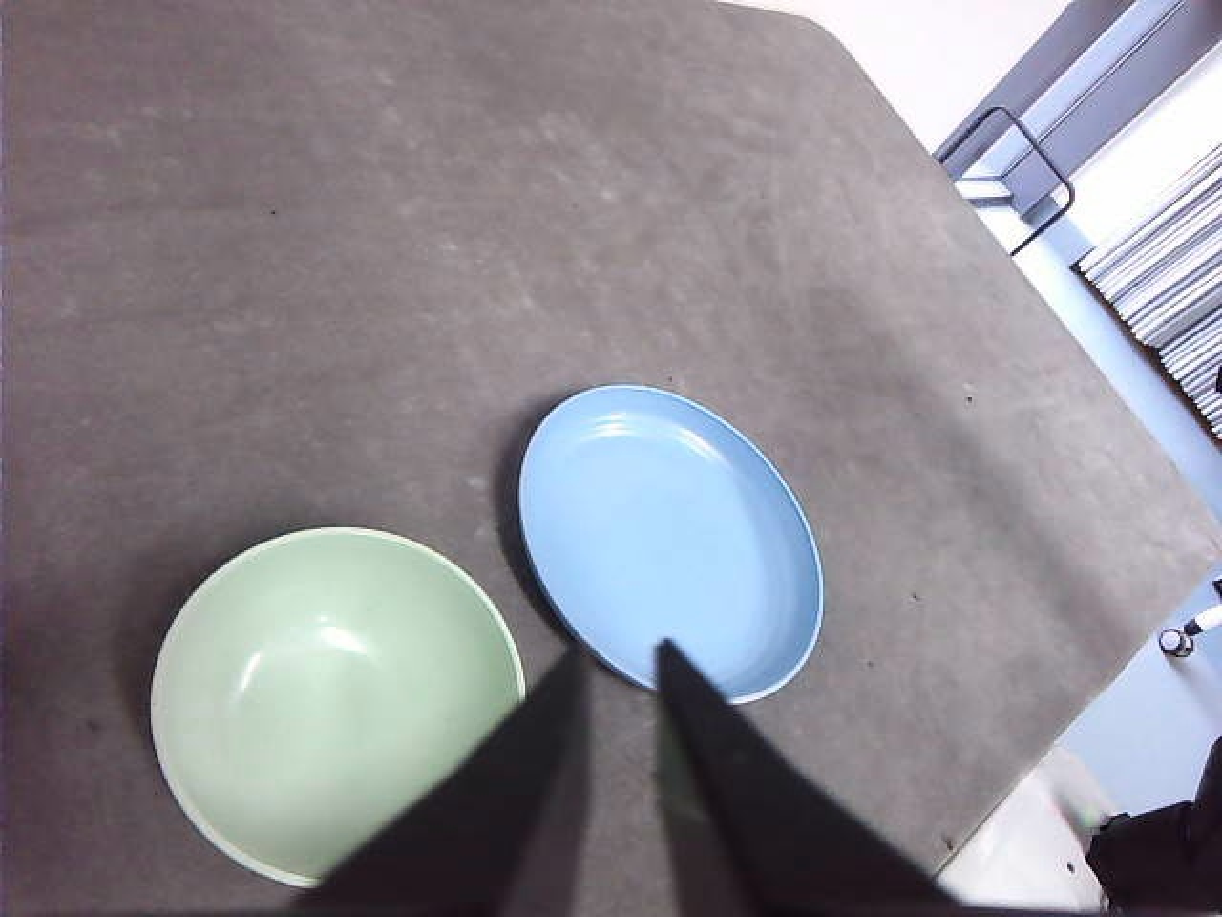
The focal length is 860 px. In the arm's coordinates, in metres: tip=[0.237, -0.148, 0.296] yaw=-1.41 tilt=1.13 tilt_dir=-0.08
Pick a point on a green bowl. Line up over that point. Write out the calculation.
Green bowl: at (337, 667)
Going straight down, the gripper lands: below the picture
Error right in the picture ≈ -0.012 m
Error up in the picture ≈ 0.126 m
Picture right, in the arm's axes = (cos(yaw), sin(yaw)) = (cos(-1.41), sin(-1.41)) = (0.160, -0.987)
Picture up, in the arm's axes = (-sin(yaw), cos(yaw)) = (0.987, 0.160)
Move = error right · picture right + error up · picture up = -0.012 · (0.160, -0.987) + 0.126 · (0.987, 0.160) = (0.122, 0.032) m
Target = tip + move = (0.237, -0.148) + (0.122, 0.032) = (0.359, -0.116) m
Length of the move = √(0.122² + 0.032²) = 0.126 m
Lined up before the move (within 0.02 m)? 0.126 ≥ 0.02, so no
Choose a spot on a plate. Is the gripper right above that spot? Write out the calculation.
Plate: at (663, 530)
Going straight down, the gripper lands: below the picture
Error right in the picture ≈ 0.154 m
Error up in the picture ≈ 0.248 m
Picture right, in the arm's axes = (cos(yaw), sin(yaw)) = (cos(-1.41), sin(-1.41)) = (0.160, -0.987)
Picture up, in the arm's axes = (-sin(yaw), cos(yaw)) = (0.987, 0.160)
Move = error right · picture right + error up · picture up = 0.154 · (0.160, -0.987) + 0.248 · (0.987, 0.160) = (0.269, -0.112) m
Target = tip + move = (0.237, -0.148) + (0.269, -0.112) = (0.506, -0.260) m
Length of the move = √(0.269² + (-0.112)²) = 0.291 m
Lined up (within 0.02 m)? 0.291 ≥ 0.02, so no
